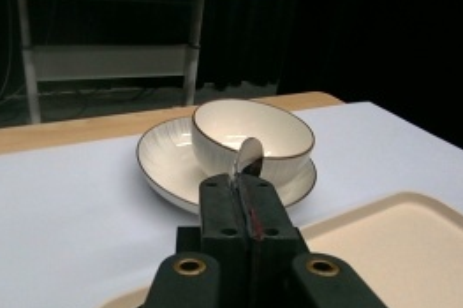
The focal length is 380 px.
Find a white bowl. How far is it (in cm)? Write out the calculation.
Position in the image: (229, 120)
Opposite edges: (192, 131), (310, 150)
Apparent size = sqrt((310 - 192)**2 + (150 - 131)**2) = 120 px
Actual size ~ 11.2 cm
Distance = focal length * actual size / apparent size = 380 * 11.2 / 120 = 35.5 cm
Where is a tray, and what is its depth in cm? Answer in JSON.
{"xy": [446, 271], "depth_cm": 32.9}
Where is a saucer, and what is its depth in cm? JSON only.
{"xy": [168, 164], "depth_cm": 40.2}
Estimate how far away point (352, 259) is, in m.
0.325
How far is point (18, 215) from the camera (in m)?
0.325
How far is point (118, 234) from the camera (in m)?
0.322
